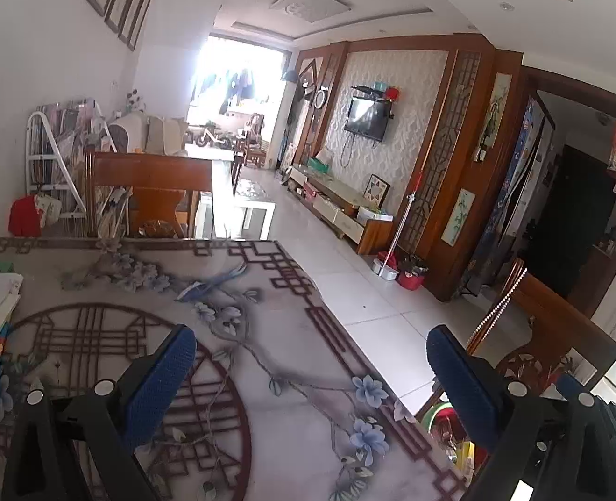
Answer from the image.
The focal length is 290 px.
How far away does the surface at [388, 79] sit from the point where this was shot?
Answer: The surface at [388, 79] appears at a camera distance of 2.784 meters.
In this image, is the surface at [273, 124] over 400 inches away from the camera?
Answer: nope
